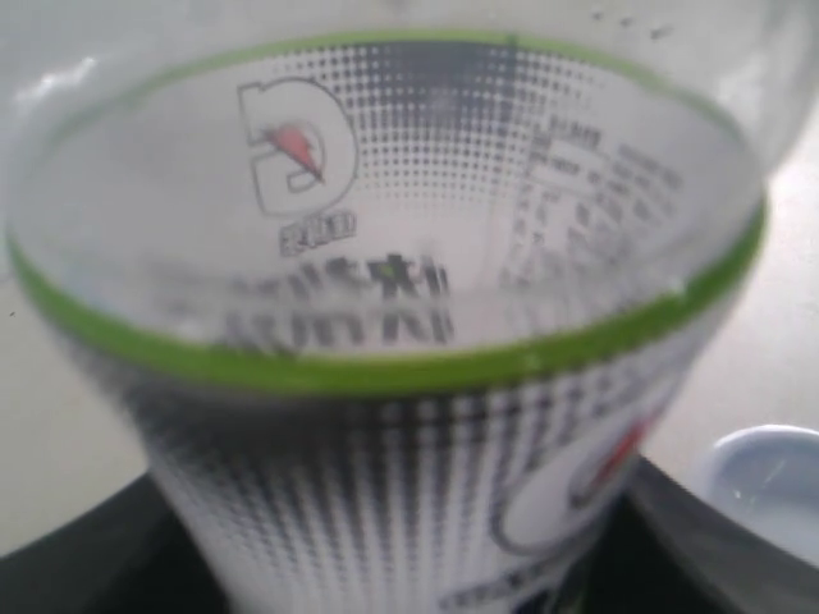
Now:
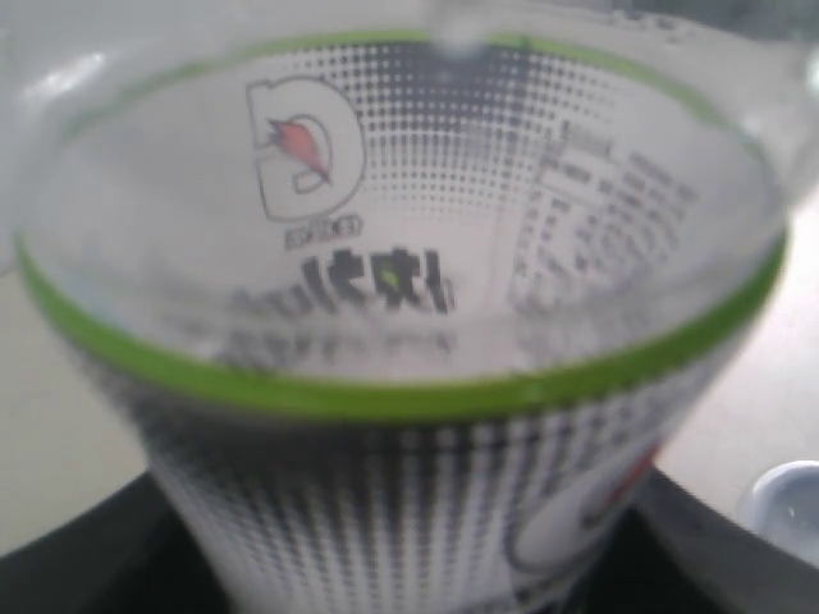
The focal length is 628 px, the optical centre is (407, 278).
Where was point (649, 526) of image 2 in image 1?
on the gripper
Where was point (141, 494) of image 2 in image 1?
on the gripper
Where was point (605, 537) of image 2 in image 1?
on the gripper
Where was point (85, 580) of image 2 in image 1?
on the gripper
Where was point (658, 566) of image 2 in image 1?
on the gripper
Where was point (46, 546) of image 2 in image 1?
on the gripper
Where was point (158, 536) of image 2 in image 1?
on the gripper
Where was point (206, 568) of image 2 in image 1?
on the gripper
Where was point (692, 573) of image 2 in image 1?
on the gripper
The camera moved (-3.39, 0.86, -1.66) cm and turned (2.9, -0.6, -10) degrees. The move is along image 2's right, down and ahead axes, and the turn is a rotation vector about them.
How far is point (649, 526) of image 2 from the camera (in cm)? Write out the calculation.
In image 1: it moves with the camera, so can't triangulate
Estimated depth: about 7.7 cm
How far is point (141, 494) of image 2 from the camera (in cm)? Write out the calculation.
In image 1: it moves with the camera, so can't triangulate
Estimated depth: about 8.1 cm
